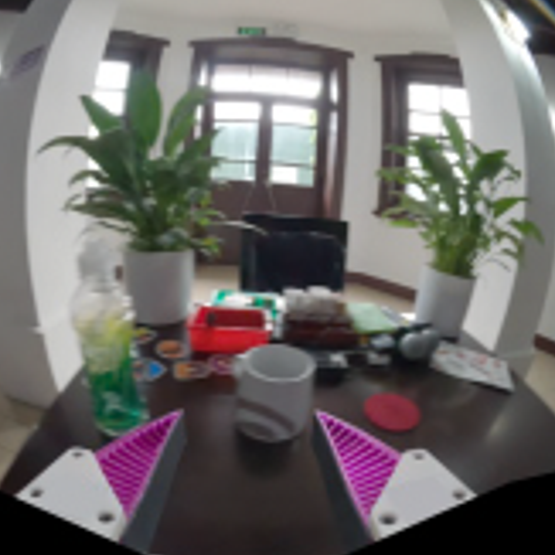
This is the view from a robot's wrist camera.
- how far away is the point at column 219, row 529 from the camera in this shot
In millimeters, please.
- The estimated depth of the point at column 219, row 529 from the camera is 175 mm.
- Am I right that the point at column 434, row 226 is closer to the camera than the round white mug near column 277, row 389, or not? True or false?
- false
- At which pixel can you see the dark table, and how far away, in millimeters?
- column 240, row 498, 211 mm
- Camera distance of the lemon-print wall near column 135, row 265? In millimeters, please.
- I can't find the lemon-print wall in this picture.
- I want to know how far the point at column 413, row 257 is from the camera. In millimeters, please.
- The distance between the camera and the point at column 413, row 257 comes out to 3213 mm.
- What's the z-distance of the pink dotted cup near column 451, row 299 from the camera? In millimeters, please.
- I can't spot any pink dotted cup.
